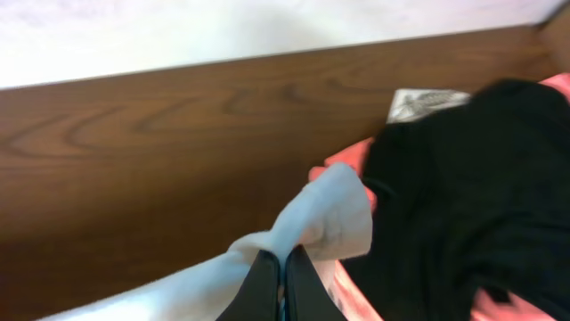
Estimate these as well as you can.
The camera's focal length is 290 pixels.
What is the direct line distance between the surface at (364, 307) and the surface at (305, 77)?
33.3 centimeters
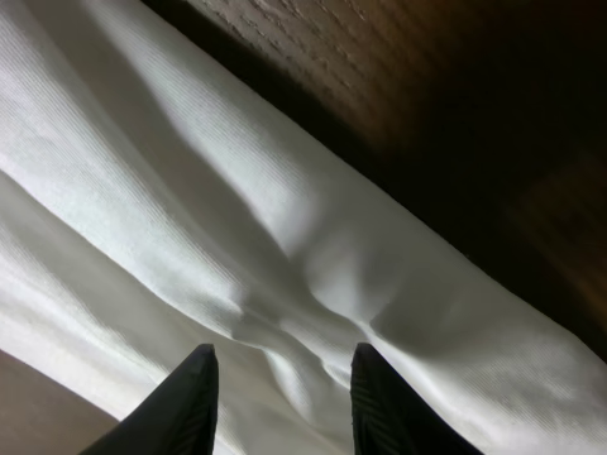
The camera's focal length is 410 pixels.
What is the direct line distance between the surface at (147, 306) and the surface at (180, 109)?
6.6 centimeters
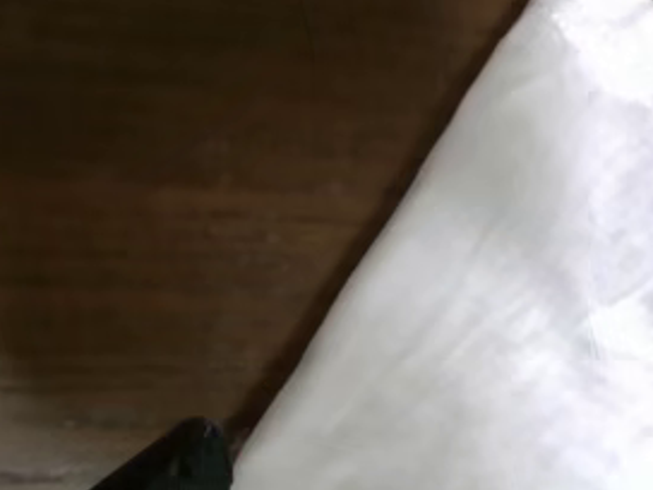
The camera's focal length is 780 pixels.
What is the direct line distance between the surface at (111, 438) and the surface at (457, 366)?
6.9 centimeters
